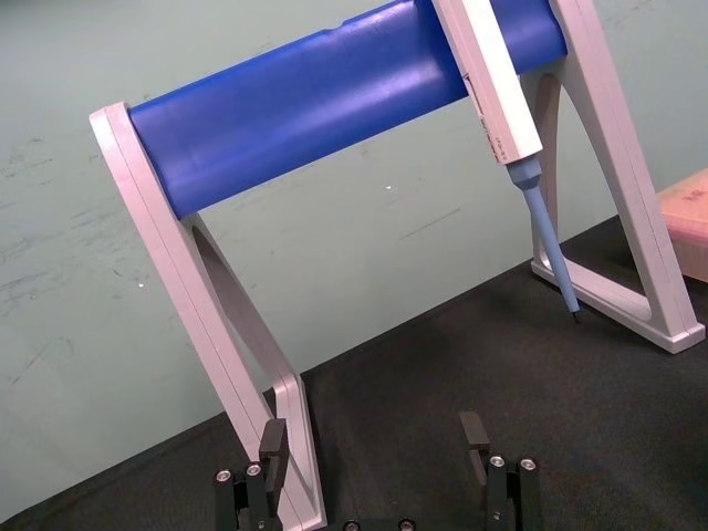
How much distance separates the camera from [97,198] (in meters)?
0.594

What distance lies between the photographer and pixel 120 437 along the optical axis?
711mm

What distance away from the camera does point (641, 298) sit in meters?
0.311

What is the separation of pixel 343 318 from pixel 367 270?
0.291 feet

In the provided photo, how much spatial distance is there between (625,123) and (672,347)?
14.4 centimetres

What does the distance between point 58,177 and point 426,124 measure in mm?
519

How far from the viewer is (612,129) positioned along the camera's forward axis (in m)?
0.265

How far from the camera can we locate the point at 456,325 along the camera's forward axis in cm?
39.4

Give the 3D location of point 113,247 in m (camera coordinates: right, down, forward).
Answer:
(-0.345, -0.026, 0.615)

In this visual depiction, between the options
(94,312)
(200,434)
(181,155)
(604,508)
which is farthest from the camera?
(94,312)

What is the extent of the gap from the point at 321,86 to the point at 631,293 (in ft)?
0.871

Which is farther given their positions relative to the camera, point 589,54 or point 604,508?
point 589,54

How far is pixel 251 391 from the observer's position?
0.859 feet

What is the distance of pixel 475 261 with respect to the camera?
73.5 centimetres

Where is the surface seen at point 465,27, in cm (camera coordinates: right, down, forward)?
(5.7, -12.8, 23.3)

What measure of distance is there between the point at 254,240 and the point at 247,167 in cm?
40.8

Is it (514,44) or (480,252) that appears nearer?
(514,44)

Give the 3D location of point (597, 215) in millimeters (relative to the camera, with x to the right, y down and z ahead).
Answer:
(427, -90, 775)

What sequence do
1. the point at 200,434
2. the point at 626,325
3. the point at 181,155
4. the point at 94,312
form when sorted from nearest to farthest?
the point at 181,155, the point at 626,325, the point at 200,434, the point at 94,312

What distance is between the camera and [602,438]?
245mm

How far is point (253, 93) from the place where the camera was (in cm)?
25.9

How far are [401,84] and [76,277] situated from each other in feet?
1.859

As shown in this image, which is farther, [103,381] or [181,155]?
[103,381]
